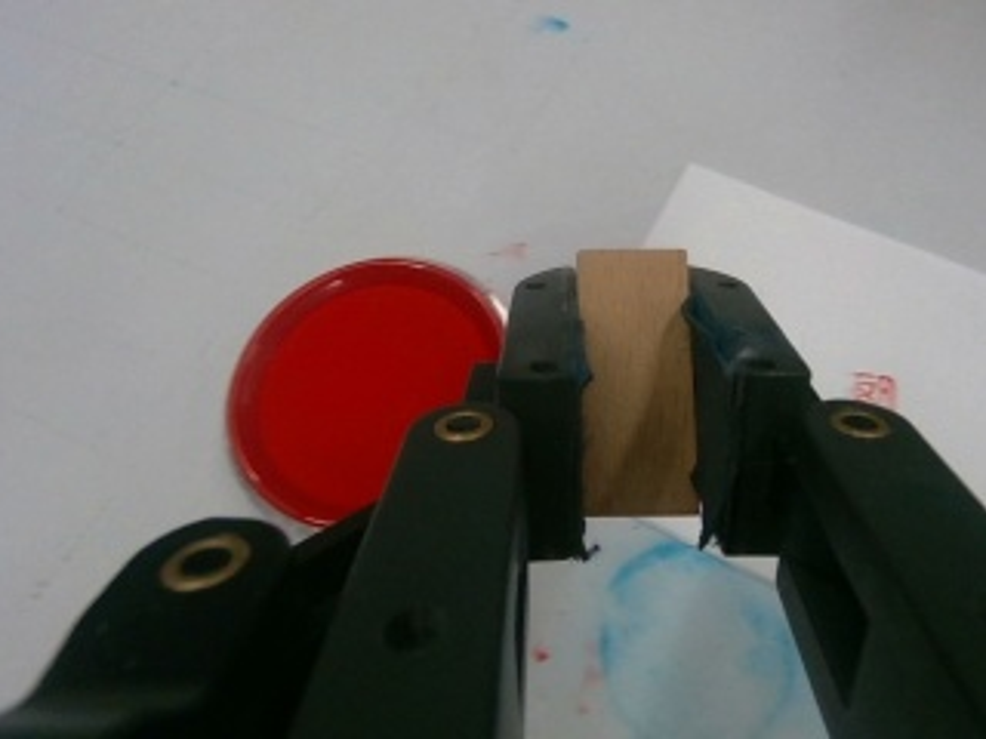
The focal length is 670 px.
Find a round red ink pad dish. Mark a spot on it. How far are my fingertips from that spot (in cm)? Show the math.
Where the fingertips would meet: at (621, 341), depth ~ 10.8 cm
Round red ink pad dish: at (368, 346), depth ~ 17.9 cm
Ahead = object depth - fingertip depth = 17.9 - 10.8 = 7.1 cm
Right of the fingertips ~ -6.5 cm
Down from the fingertips ~ -0.2 cm
Distance = sqrt(ahead**2 + right**2 + down**2) = sqrt(7.1**2 + (-6.5)**2 + (-0.2)**2) = 9.6 cm
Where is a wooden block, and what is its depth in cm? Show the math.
Position in the image: (639, 404)
Edges: (632, 249), (641, 511)
Apparent size = sqrt((641 - 632)**2 + (511 - 249)**2) = 262 px
Real size ~ 4.0 cm
Distance from the camera = focal length * real size / apparent size = 670 * 4.0 / 262 = 10.2 cm
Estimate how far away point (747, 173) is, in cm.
20.8
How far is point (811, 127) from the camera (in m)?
0.213
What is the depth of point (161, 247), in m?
0.211
